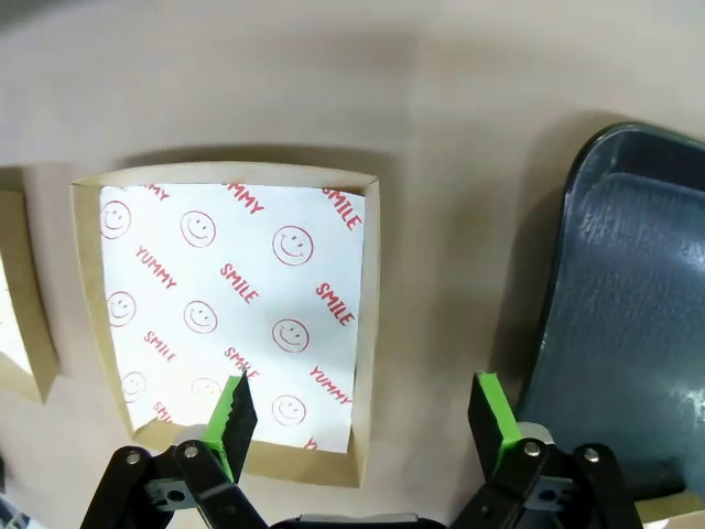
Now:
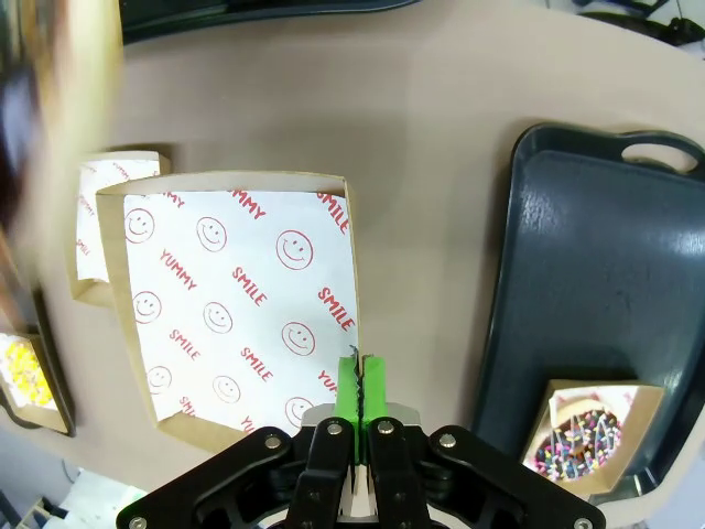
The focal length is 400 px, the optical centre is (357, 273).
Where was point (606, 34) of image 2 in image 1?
out of view
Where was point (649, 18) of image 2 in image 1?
out of view
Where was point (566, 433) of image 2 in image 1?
out of view
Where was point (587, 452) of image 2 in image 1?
out of view
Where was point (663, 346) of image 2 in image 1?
out of view
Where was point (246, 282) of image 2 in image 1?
moved
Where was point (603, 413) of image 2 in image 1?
out of view
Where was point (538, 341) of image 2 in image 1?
hidden
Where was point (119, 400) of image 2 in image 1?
[37, 466]
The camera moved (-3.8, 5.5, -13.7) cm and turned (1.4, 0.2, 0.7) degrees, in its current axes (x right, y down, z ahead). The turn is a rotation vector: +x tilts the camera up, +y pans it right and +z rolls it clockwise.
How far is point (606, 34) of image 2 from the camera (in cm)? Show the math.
Same point in image 1: out of view, so can't triangulate
Depth by eye ≈ 23.3 cm
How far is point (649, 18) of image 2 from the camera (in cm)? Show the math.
Same point in image 1: out of view, so can't triangulate
Depth by eye ≈ 22.2 cm
